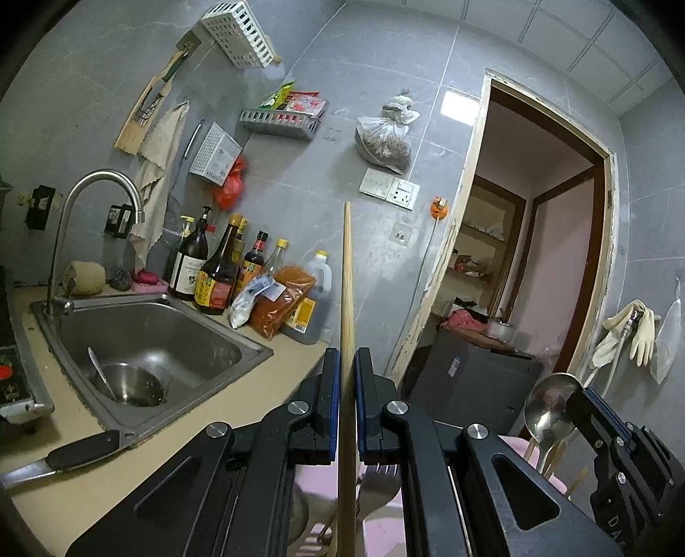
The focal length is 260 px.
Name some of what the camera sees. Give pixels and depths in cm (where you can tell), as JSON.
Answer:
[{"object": "wooden chopstick", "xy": [348, 300], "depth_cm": 14.2}, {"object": "metal spoon", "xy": [546, 411]}, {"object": "steel sink", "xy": [141, 343], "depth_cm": 48.4}, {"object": "fork", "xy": [381, 484], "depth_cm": 10.6}, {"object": "desk", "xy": [257, 403], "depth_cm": 35.5}]

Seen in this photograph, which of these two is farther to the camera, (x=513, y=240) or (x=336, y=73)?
(x=513, y=240)

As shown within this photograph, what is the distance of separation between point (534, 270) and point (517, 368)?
2.786ft

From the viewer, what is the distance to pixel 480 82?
691mm

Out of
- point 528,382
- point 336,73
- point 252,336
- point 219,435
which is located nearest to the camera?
point 219,435

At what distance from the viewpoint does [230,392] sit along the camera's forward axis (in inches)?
13.83

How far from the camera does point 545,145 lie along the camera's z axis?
1.24 m

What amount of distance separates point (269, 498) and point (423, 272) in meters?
0.76

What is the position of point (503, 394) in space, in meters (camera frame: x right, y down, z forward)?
(0.803, 0.530, 1.069)

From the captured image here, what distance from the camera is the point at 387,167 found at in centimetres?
72.9

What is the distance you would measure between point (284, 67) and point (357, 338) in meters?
1.05

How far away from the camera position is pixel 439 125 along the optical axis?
0.72 meters

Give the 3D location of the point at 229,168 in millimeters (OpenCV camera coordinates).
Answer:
(-349, -369, 687)

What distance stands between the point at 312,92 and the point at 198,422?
1.00 m

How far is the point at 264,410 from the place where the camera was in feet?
1.14

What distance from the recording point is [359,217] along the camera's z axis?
30.06 inches

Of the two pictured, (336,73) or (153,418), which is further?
(336,73)

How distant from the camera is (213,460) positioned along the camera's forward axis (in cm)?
5.4
